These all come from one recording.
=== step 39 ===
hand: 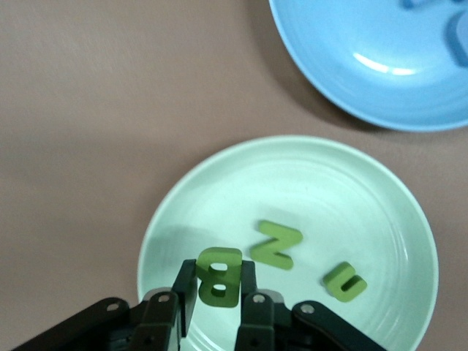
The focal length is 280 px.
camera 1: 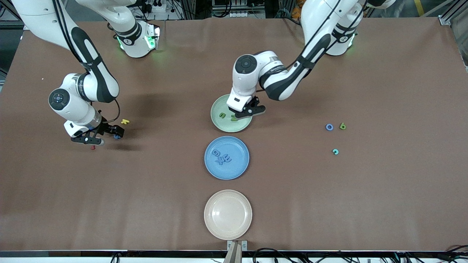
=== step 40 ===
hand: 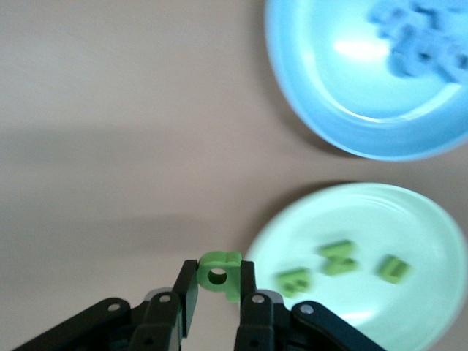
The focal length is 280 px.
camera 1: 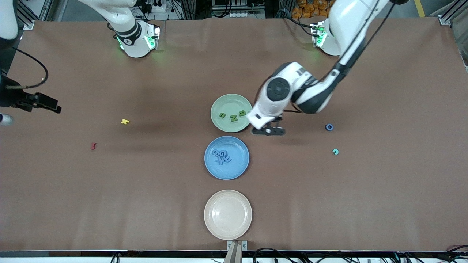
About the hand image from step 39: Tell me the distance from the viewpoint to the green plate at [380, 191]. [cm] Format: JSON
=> {"value_cm": 18.5}
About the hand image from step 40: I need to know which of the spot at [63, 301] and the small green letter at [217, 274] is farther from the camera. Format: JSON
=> {"value": "spot at [63, 301]"}
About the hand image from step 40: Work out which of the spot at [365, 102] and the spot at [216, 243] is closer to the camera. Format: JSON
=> {"value": "spot at [365, 102]"}
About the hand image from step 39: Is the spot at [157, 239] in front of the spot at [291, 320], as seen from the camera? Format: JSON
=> {"value": false}
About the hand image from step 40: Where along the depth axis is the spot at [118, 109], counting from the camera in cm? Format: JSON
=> {"value_cm": 22.6}
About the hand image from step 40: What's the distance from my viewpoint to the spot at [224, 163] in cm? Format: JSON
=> {"value_cm": 24.0}
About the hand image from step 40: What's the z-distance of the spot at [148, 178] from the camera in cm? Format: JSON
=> {"value_cm": 24.2}
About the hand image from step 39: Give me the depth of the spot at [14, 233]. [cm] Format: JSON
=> {"value_cm": 20.6}
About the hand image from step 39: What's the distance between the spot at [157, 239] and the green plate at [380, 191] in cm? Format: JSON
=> {"value_cm": 14.8}
